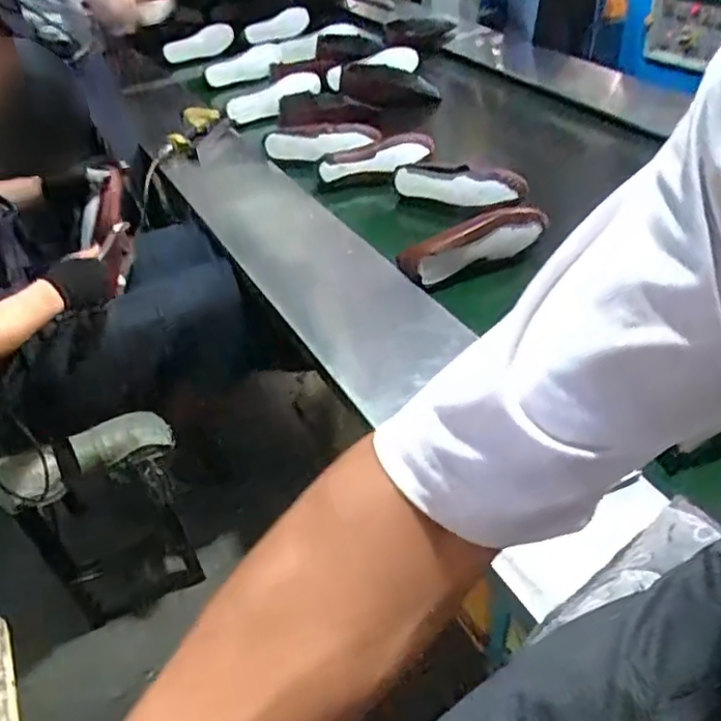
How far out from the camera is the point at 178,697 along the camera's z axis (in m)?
0.257

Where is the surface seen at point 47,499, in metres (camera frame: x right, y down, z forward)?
(-0.551, 0.245, 1.185)

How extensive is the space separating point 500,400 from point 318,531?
9.5cm

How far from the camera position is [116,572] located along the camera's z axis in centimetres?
139.8

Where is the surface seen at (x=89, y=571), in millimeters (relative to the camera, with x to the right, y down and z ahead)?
(-546, 425, 1357)

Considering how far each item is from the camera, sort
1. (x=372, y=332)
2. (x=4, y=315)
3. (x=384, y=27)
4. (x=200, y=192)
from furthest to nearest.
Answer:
(x=384, y=27) > (x=200, y=192) > (x=372, y=332) > (x=4, y=315)

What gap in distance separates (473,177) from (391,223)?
20.2 cm

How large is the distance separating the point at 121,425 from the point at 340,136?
0.809 meters

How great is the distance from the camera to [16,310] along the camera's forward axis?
961 millimetres

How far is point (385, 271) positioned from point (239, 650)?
0.983 metres

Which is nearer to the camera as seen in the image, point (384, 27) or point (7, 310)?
point (7, 310)

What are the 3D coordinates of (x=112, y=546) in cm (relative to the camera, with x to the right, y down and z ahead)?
(-49.9, 37.4, 135.6)

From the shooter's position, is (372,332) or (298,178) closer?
(372,332)

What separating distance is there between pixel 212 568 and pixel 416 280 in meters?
0.851

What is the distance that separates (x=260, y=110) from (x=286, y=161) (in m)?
0.403

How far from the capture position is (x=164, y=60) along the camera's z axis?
222.8cm

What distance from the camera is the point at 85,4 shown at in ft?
5.212

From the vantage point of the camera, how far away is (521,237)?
1.221 m

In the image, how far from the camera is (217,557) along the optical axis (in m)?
1.544

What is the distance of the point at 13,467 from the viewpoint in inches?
44.61

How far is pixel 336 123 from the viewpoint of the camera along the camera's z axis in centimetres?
159.7

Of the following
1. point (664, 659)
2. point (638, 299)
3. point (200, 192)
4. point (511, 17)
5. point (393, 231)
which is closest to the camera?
point (638, 299)

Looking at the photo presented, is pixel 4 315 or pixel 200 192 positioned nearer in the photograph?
pixel 4 315
